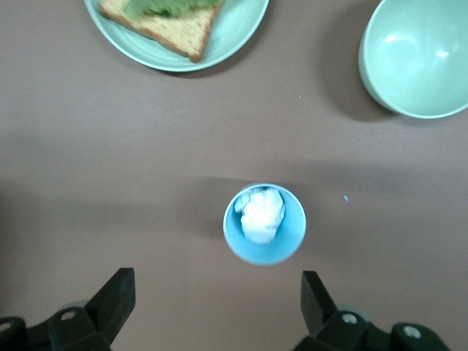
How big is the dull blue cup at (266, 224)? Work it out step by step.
True size ≈ 8.5 cm
Edges: (223, 224), (306, 224)
Size in the image = 306 - 223 = 83 px
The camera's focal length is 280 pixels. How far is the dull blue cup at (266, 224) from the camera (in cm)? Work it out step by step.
Depth = focal length × true size / size in the image = 280 × 8.5 / 83 = 28.7 cm
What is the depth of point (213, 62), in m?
0.302
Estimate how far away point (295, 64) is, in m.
0.321
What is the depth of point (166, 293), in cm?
36.4
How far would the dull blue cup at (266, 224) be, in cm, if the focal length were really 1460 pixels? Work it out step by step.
Depth = focal length × true size / size in the image = 1460 × 8.5 / 83 = 149.5 cm
